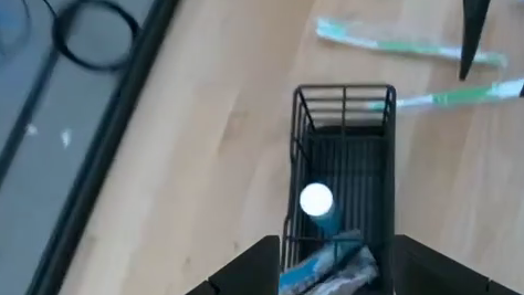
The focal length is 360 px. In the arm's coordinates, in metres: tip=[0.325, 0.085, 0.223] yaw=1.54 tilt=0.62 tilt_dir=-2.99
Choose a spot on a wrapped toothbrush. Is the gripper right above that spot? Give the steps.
Wrapped toothbrush: pixel (348, 278)
Going straight down, the gripper lands at: (344, 268)
Offset right in the image ~ 0.003 m
Offset up in the image ~ -0.009 m
Image right, in the arm's axes = (cos(yaw), sin(yaw)) = (cos(1.54), sin(1.54)) = (0.031, 1.000)
Image up, in the arm's axes = (-sin(yaw), cos(yaw)) = (-1.000, 0.031)
Move = offset right * image right + offset up * image up = 0.003 * (0.031, 1.000) + (-0.009) * (-1.000, 0.031) = (0.009, 0.003) m
New position = tip + move = (0.325, 0.085) + (0.009, 0.003) = (0.334, 0.088) m
Distance to move = sqrt(0.009**2 + 0.003**2) = 0.009 m
Lined up (within 0.02 m)? 0.009 < 0.02, so yes
